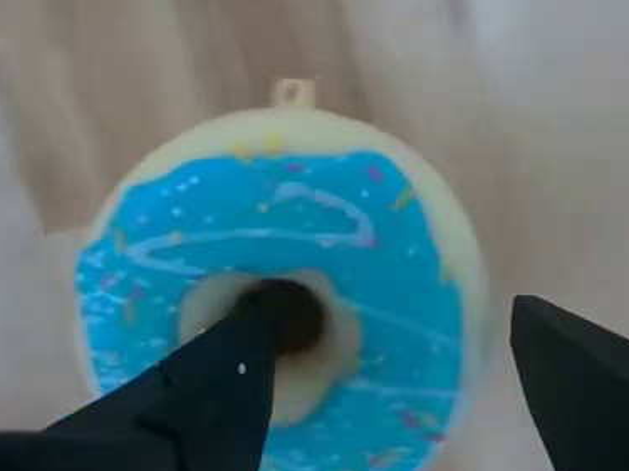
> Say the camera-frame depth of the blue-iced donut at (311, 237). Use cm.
8.9 centimetres
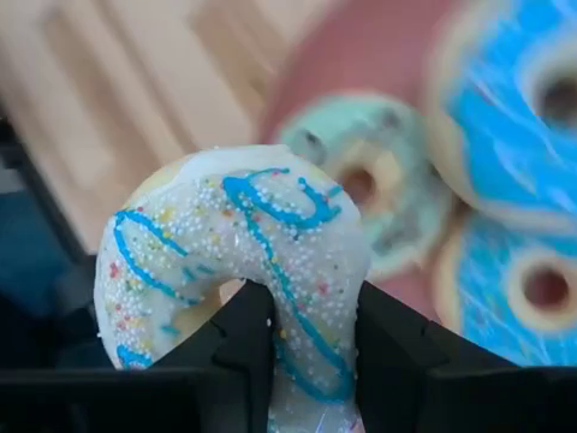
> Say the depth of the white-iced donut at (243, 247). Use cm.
8.5 centimetres
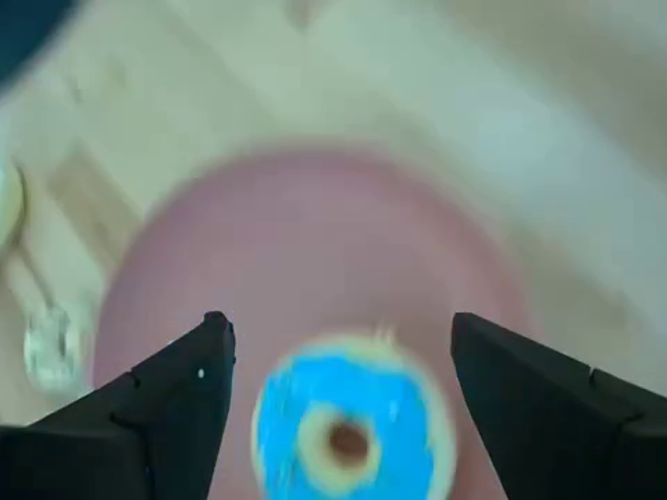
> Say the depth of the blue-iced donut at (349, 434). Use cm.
15.9 centimetres
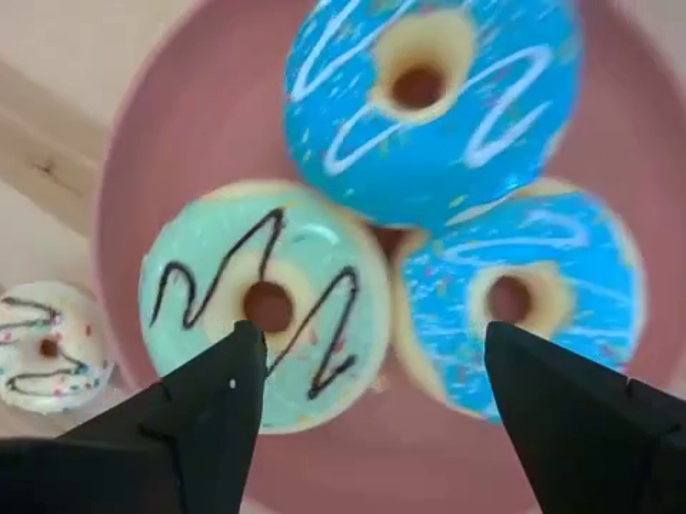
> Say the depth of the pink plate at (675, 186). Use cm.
15.2 centimetres
